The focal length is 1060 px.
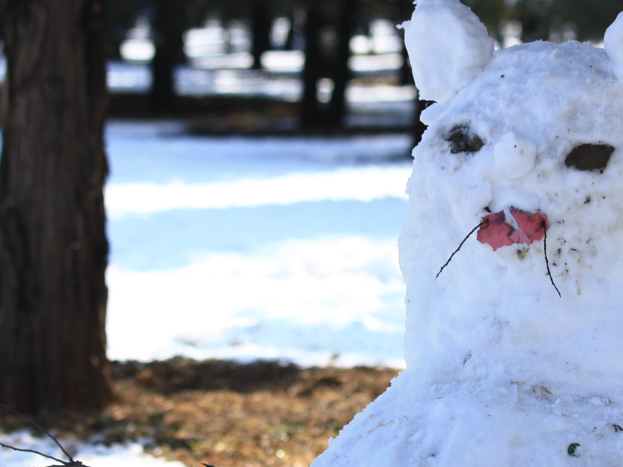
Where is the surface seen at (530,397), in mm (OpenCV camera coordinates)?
(449, 337, 2143)

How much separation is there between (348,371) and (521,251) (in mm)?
4668

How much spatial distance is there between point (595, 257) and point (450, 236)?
326 mm

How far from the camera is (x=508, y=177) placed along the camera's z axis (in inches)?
86.5

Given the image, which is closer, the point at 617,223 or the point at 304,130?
the point at 617,223

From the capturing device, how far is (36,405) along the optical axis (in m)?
5.88

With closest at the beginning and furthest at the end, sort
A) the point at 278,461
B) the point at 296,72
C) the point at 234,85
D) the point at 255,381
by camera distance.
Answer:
the point at 278,461, the point at 255,381, the point at 234,85, the point at 296,72

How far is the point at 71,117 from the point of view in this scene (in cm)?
566

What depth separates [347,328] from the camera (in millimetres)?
7833

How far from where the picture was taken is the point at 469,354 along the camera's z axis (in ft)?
7.45

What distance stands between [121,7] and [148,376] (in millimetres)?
15327

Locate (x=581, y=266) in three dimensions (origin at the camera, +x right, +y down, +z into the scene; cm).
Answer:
(57, 7, 221)

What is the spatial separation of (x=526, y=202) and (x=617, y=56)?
1.26 ft

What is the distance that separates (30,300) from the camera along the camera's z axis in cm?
575

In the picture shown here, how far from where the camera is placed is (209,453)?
526 cm

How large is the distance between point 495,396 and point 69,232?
392 centimetres

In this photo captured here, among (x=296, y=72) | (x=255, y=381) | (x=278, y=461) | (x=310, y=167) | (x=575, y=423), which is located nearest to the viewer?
(x=575, y=423)

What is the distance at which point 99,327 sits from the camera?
5901 mm

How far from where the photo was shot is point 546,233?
219 centimetres

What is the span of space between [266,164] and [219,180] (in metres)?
1.93

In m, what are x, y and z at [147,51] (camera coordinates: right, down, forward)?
(-7.81, -8.71, 52.53)

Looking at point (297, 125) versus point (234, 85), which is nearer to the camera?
point (297, 125)

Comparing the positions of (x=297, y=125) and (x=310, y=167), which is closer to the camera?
(x=310, y=167)
